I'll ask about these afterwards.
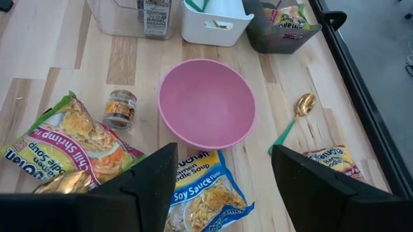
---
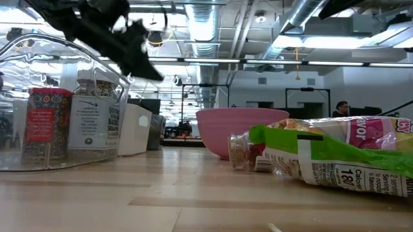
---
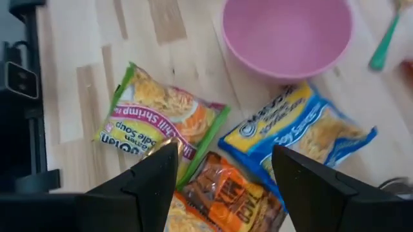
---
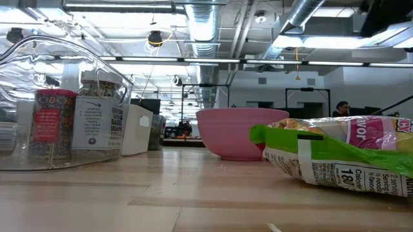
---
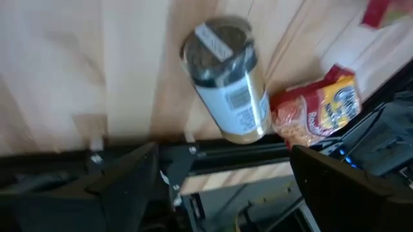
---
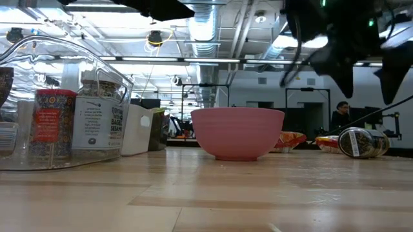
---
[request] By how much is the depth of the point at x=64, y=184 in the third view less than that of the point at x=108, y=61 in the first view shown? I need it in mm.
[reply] 99 millimeters
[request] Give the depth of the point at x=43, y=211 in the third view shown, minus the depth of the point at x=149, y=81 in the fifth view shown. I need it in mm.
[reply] -164 millimeters
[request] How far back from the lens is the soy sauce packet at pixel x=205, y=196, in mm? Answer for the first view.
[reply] 272 millimeters
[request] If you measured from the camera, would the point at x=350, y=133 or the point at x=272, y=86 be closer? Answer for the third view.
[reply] the point at x=350, y=133
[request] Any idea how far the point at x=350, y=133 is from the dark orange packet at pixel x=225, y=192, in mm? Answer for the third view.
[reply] 153 millimeters
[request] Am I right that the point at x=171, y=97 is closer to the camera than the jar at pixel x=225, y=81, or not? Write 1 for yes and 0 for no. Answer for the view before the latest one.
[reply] 0
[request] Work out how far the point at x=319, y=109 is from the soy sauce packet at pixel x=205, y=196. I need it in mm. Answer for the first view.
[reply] 332 millimeters
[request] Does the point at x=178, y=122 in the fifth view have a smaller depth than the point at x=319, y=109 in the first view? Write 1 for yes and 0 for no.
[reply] 1
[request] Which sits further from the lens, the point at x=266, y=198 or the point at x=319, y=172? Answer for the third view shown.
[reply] the point at x=266, y=198
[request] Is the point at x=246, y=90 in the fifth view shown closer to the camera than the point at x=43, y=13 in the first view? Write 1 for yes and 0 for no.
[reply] 1
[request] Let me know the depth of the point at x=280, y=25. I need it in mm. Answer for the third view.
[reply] 297 millimeters
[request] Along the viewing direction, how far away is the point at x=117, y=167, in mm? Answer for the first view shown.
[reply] 272 millimeters
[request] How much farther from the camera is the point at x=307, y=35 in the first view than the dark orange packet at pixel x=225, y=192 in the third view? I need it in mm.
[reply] 214 millimeters
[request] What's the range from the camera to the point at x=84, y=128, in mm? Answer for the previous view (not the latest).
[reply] 220 millimeters
